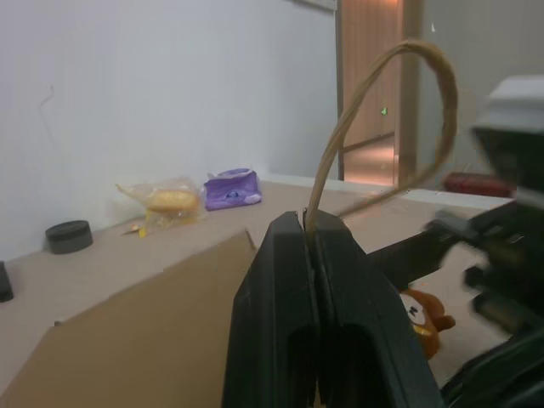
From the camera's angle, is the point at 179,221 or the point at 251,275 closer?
the point at 251,275

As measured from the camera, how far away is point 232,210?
27.61 inches

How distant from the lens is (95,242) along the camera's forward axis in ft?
1.955

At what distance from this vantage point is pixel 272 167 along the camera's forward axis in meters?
1.026

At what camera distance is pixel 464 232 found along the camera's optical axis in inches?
6.36

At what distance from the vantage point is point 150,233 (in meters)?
0.611

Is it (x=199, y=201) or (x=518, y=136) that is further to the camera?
(x=199, y=201)

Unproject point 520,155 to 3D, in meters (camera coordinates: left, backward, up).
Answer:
(-0.097, -0.130, 0.018)

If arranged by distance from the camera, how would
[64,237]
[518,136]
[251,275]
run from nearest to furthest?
[251,275]
[518,136]
[64,237]

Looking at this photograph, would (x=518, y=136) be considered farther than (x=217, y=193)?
No

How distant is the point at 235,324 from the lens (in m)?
0.061

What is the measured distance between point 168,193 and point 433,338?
0.513 metres

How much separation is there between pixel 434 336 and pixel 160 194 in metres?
0.520

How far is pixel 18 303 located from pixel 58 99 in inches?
14.06

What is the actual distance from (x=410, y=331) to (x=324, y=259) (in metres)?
0.020

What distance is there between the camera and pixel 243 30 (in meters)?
0.871

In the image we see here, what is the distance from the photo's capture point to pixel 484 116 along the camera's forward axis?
138mm

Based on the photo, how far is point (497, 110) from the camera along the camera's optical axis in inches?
5.15

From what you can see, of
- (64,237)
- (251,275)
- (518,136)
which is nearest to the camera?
(251,275)

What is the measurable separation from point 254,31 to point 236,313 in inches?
38.01

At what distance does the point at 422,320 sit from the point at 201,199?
21.55 inches

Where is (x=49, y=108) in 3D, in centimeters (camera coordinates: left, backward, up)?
(38.7, -57.5, 16.3)

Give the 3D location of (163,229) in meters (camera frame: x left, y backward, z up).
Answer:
(0.202, -0.622, -0.051)
